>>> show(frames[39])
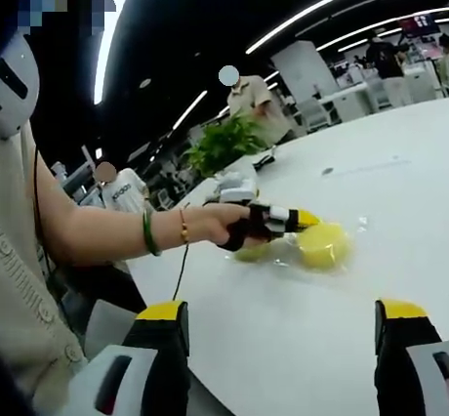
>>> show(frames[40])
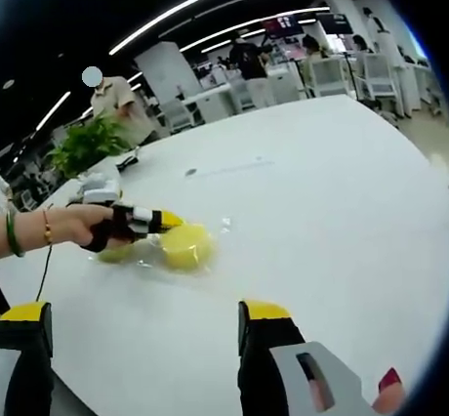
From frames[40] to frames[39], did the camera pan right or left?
left
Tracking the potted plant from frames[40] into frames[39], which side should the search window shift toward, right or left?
right
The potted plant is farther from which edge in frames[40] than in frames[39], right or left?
right
